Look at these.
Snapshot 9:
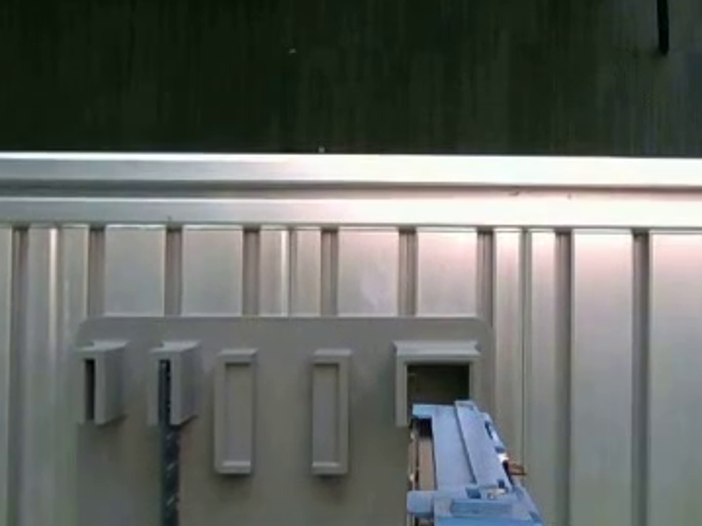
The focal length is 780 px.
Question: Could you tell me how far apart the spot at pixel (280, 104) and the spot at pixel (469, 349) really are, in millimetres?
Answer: 916 mm

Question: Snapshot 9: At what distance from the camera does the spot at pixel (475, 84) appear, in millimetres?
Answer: 1198 mm

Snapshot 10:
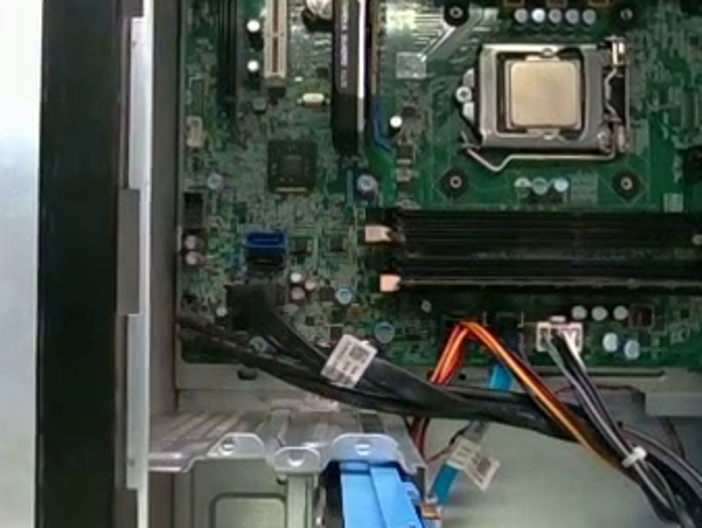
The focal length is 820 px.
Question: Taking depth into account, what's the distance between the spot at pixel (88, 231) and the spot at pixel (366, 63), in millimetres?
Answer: 135 mm

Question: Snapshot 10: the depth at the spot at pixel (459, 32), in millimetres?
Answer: 369 mm

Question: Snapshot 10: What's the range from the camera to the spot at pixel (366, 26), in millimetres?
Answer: 299 mm

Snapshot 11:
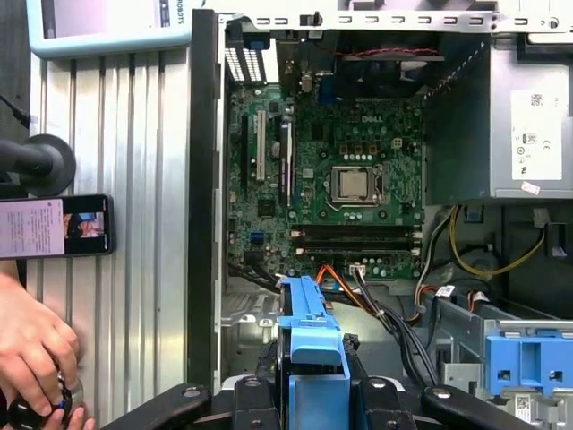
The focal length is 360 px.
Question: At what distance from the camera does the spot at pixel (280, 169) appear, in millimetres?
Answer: 377 mm

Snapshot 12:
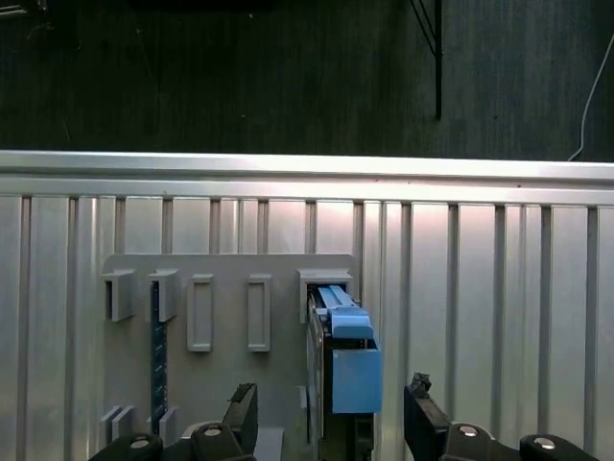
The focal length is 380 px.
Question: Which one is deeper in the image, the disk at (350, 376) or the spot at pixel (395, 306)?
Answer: the spot at pixel (395, 306)

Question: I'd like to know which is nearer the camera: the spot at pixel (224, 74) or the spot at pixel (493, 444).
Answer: the spot at pixel (493, 444)

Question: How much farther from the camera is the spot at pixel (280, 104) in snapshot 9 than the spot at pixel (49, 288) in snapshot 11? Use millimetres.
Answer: 754 mm

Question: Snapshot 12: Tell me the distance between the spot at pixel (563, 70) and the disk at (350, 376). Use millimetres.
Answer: 1382 mm

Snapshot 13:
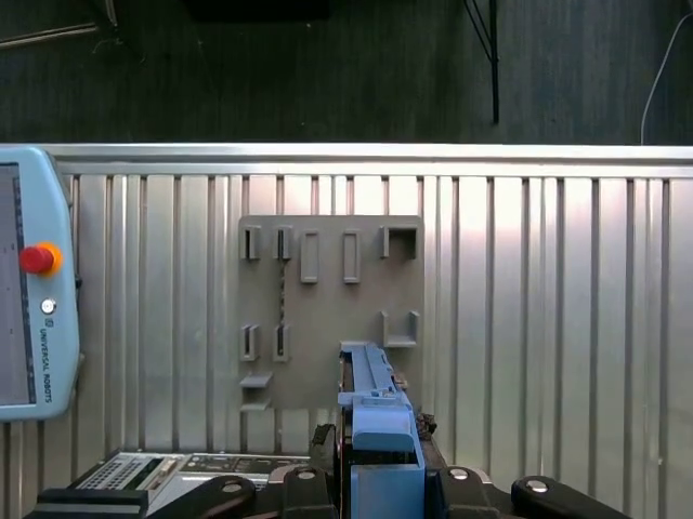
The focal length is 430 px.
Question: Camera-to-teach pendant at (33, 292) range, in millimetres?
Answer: 450 mm

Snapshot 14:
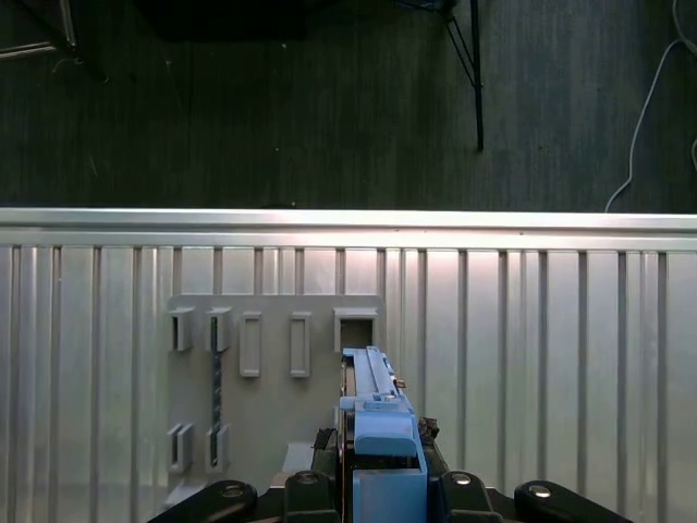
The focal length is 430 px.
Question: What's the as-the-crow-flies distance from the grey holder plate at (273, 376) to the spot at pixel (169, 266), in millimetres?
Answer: 147 mm

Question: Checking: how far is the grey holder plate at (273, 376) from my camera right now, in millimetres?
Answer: 408 mm

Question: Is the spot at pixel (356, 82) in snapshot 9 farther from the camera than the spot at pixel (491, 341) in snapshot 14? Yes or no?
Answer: yes

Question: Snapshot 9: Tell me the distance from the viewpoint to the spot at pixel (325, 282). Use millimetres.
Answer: 398 mm

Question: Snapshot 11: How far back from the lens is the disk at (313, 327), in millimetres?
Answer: 140 mm

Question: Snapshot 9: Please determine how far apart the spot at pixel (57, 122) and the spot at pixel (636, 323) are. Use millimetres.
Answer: 1086 mm

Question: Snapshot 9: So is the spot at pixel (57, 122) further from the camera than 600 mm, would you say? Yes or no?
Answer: yes

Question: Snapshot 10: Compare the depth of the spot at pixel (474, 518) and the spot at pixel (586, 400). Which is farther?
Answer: the spot at pixel (474, 518)

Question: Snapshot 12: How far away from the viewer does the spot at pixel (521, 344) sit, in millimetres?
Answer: 317 mm

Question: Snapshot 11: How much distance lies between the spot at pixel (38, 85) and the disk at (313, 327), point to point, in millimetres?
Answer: 526 mm

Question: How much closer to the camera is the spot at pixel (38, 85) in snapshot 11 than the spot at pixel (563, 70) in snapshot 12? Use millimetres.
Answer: 685 mm

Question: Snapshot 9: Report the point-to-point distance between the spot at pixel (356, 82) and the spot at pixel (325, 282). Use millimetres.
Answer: 865 mm

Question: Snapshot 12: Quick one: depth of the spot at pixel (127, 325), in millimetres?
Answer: 305 mm

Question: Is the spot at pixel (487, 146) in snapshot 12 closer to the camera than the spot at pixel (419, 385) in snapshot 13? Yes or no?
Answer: no

